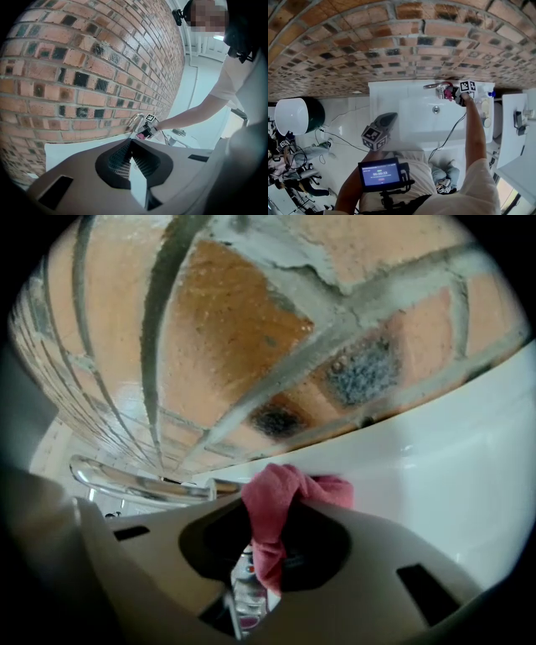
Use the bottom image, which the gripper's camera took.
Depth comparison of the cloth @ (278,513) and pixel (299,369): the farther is the cloth @ (278,513).
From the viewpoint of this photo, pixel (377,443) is 81 millimetres away.
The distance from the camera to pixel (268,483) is 88 millimetres.
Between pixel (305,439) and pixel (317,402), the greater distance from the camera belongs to pixel (305,439).
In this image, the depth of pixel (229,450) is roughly 152 millimetres.
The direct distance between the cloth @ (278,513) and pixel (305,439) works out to 65 millimetres.
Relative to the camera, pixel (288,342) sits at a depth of 42 millimetres.
